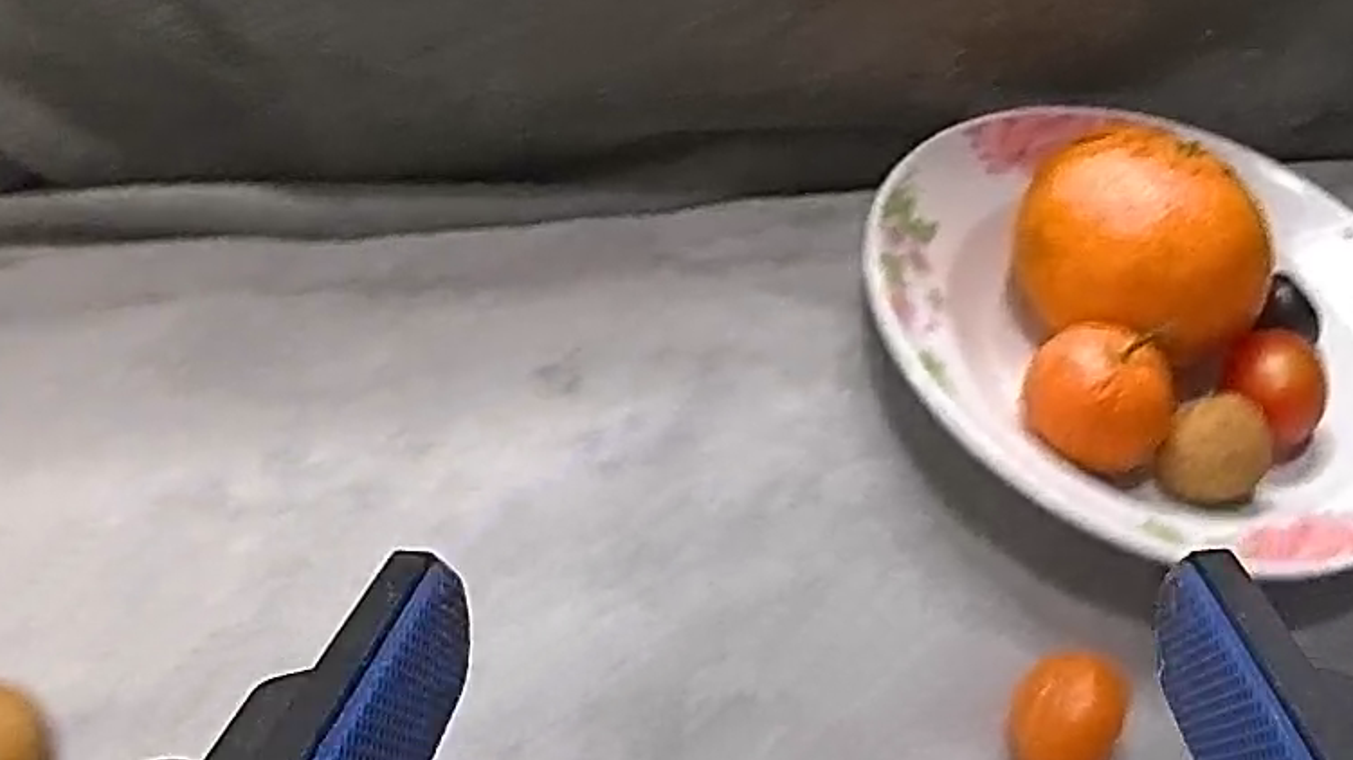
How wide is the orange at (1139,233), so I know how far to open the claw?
70 millimeters
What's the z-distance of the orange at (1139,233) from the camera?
271 millimeters
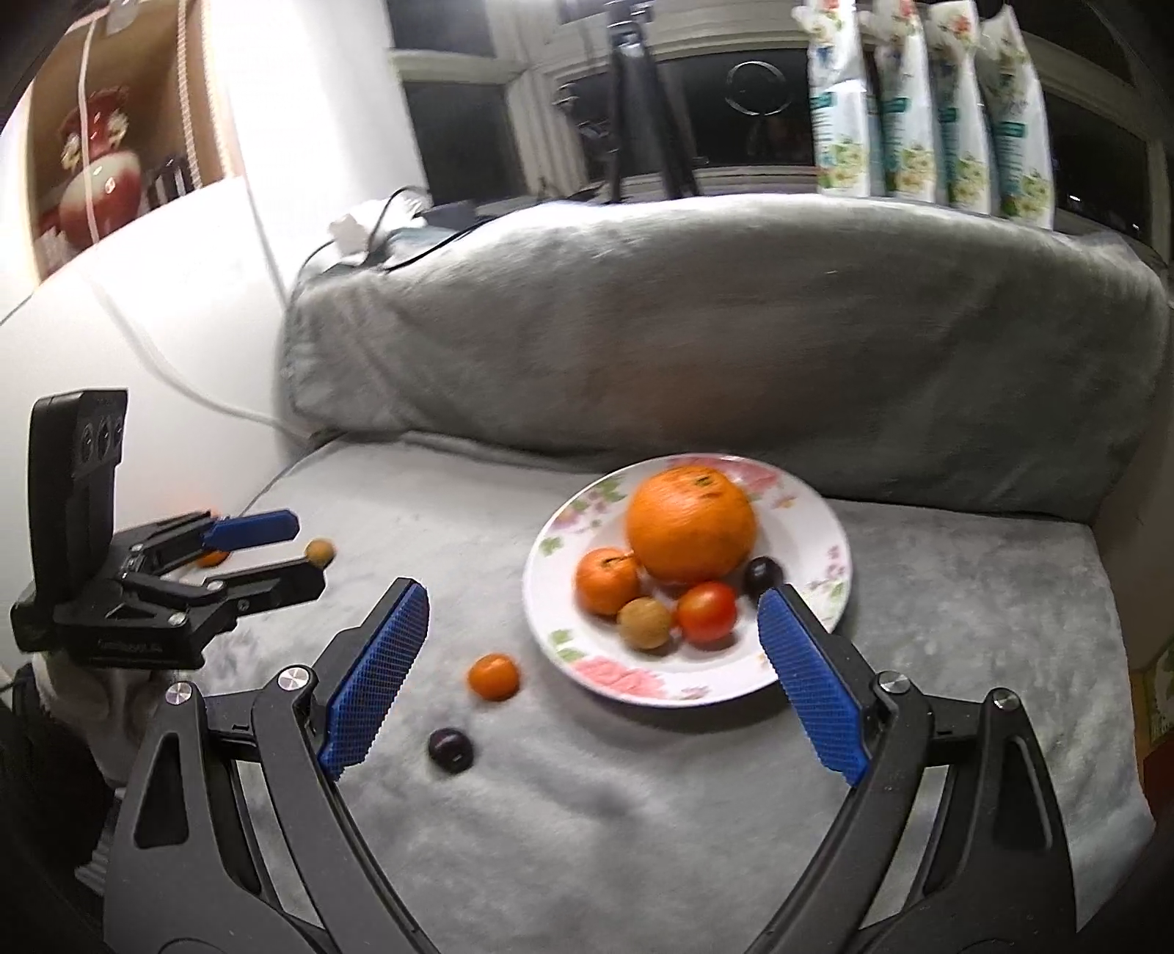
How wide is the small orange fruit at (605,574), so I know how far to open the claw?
35 millimeters
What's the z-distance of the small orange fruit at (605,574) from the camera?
234 millimeters
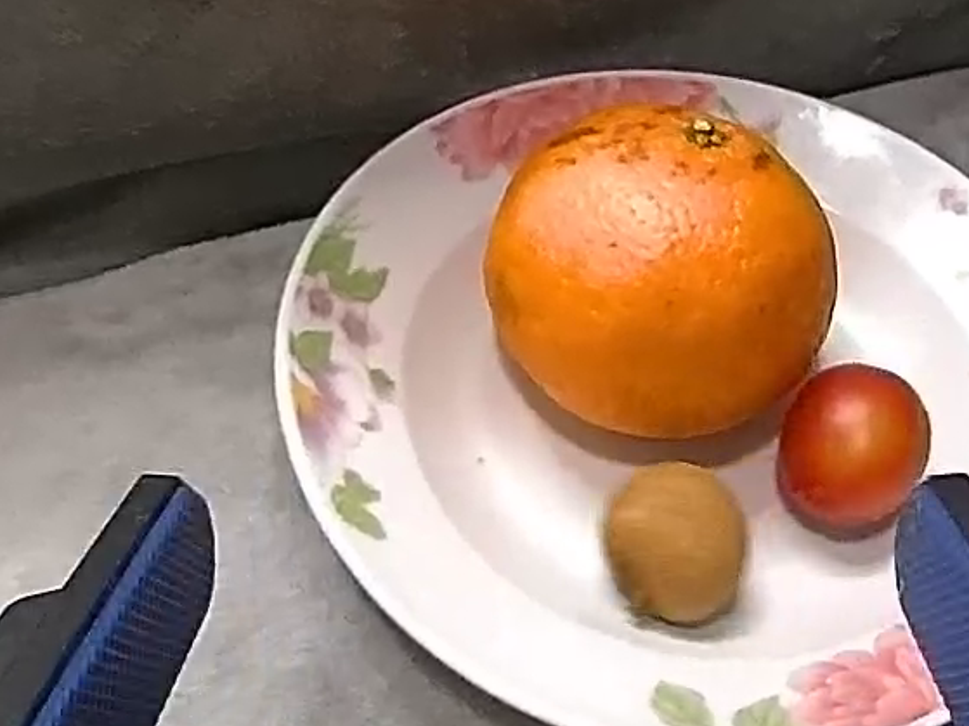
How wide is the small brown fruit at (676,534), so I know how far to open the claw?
26 millimeters
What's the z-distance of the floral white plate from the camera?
202 millimeters
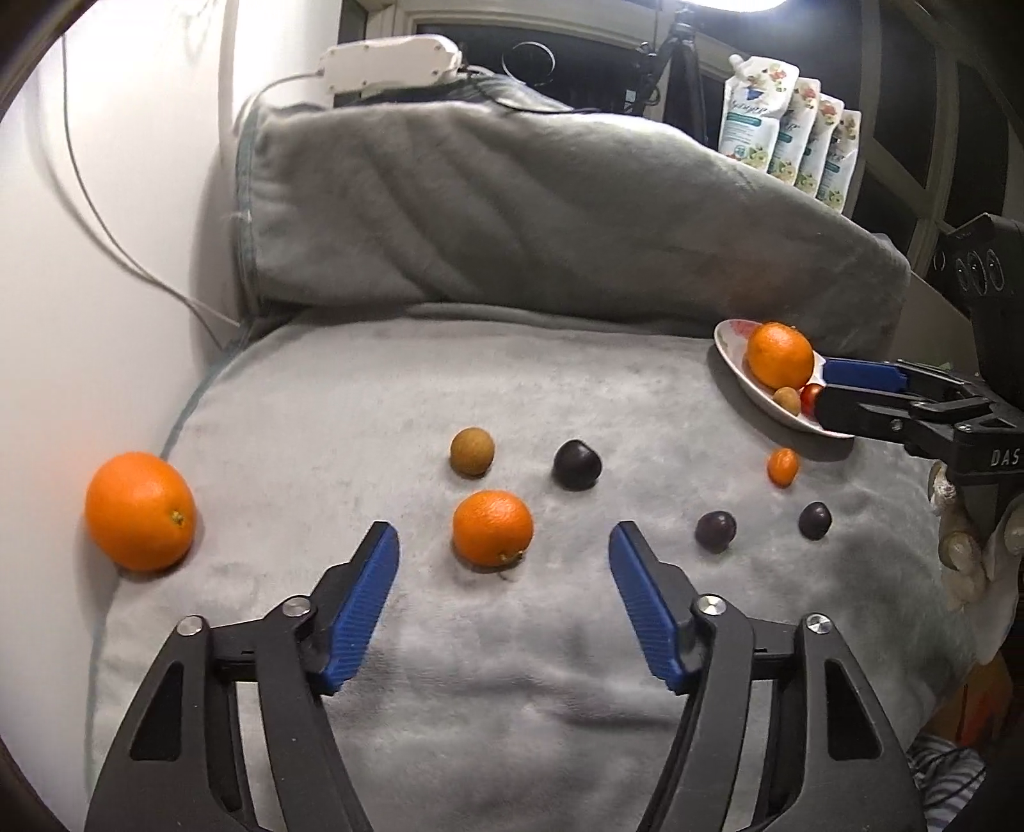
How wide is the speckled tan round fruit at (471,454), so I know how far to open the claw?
25 millimeters
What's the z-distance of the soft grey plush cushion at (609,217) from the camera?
284 millimeters
